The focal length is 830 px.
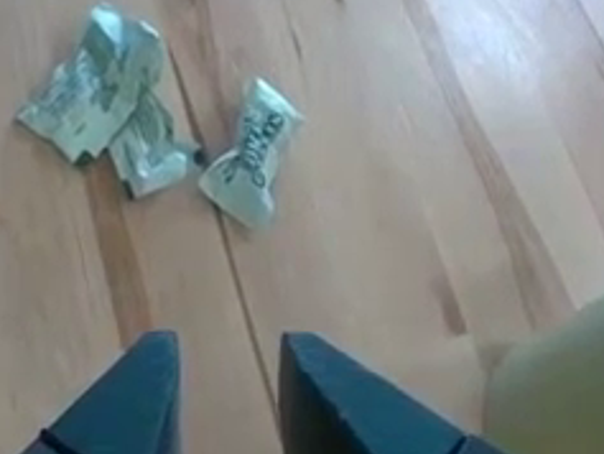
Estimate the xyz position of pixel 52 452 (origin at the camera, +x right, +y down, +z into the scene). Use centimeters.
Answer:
(-2.2, 1.9, 6.9)

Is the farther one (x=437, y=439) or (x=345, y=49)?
(x=345, y=49)

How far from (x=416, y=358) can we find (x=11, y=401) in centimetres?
14.0

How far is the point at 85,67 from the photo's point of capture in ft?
0.889

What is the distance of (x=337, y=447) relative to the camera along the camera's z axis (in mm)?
85

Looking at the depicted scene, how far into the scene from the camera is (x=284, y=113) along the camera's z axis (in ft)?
0.988

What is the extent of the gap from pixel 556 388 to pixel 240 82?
0.490 feet

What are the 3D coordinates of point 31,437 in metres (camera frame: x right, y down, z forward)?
(-0.075, 0.059, 0.222)

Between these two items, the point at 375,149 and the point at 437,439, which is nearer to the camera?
the point at 437,439

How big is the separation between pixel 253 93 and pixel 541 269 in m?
0.134

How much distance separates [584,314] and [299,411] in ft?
0.643

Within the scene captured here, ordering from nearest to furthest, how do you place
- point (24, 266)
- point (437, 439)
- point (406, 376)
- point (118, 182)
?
point (437, 439) < point (24, 266) < point (118, 182) < point (406, 376)

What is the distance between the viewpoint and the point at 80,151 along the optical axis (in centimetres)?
26.3

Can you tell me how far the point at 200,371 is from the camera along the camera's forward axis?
0.255 m

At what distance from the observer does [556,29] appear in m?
0.413

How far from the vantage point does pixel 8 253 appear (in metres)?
0.240

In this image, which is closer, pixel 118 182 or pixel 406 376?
pixel 118 182

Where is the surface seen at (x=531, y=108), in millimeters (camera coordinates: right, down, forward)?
(97, -51, 380)

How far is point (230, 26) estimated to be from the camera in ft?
1.045

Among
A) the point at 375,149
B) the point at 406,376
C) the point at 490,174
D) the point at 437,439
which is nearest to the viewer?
the point at 437,439

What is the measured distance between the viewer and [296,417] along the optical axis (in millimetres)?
99

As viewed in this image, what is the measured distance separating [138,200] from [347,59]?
0.116 m

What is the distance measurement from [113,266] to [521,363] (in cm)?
13.9
